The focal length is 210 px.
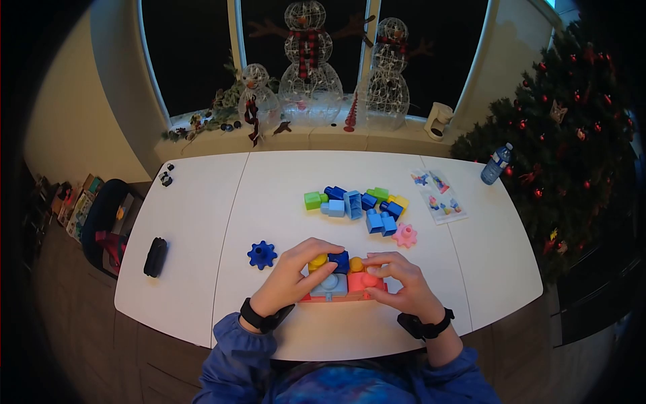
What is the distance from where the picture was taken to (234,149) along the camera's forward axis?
1192 mm

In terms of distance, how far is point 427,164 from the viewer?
65.1 cm

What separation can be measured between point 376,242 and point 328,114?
41.24 inches

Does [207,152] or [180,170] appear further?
[207,152]

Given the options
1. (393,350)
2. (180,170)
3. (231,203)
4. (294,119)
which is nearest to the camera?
(393,350)

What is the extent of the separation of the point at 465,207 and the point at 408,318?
413 millimetres

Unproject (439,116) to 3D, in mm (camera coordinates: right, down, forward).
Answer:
(763, -641, 1240)

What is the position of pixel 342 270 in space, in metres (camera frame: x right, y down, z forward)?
(0.015, 0.100, 0.310)

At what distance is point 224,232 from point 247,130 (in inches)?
40.65

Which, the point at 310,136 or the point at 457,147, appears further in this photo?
the point at 310,136

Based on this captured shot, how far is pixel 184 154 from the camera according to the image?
1.150 metres

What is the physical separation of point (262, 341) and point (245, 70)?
1266 millimetres

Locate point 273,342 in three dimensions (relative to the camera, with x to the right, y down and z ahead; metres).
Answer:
(-0.103, 0.234, 0.291)

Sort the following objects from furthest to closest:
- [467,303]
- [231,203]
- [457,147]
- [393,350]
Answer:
[457,147] → [231,203] → [467,303] → [393,350]

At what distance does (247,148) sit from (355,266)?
3.778 ft

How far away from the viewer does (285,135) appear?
50.89 inches

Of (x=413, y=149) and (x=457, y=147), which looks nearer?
(x=457, y=147)

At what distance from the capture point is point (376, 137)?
132.7 centimetres

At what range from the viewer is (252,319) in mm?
262

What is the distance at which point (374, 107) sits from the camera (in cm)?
122.1

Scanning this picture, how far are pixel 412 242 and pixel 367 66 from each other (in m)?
1.191

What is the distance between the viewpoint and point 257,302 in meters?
0.276

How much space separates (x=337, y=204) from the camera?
1.630 ft
